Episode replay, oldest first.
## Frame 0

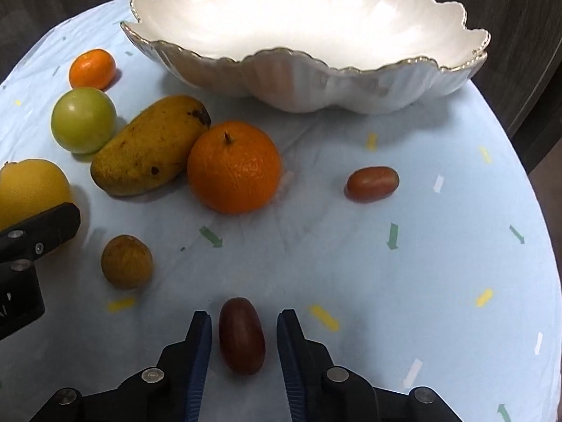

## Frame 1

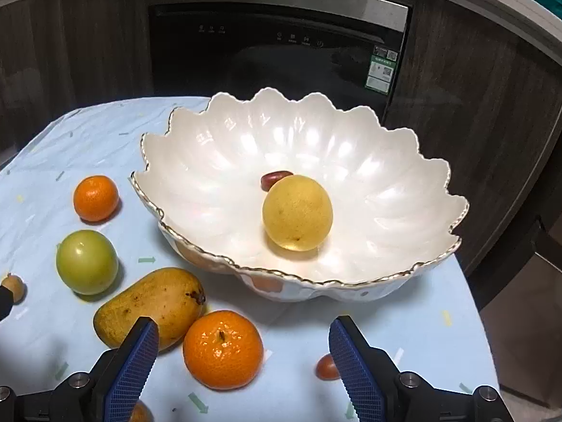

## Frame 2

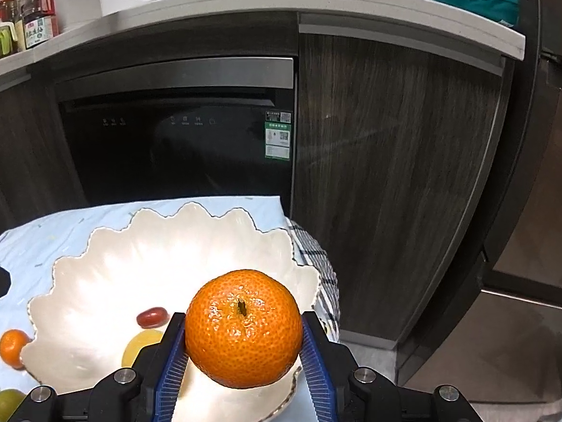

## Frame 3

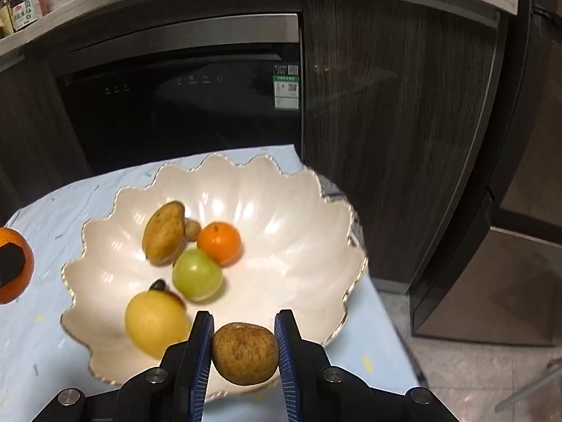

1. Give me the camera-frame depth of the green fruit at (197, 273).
26.3cm
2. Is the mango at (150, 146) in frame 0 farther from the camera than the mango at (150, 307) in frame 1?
no
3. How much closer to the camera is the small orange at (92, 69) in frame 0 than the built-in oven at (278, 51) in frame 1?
29.1cm
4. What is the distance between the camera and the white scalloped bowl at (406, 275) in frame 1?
13.8cm
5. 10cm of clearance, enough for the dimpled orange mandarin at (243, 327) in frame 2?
yes
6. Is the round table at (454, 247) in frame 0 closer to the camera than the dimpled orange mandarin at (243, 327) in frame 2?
no
